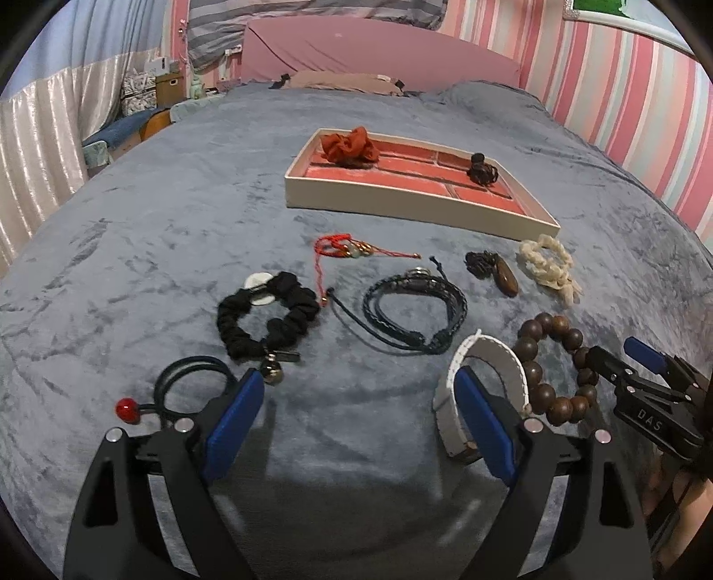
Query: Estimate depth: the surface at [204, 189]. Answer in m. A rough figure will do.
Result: 0.29 meters
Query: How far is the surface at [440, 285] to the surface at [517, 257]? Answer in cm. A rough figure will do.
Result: 13 centimeters
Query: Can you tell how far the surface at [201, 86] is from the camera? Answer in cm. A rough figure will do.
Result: 132 centimeters
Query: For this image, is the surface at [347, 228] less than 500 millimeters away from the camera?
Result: yes
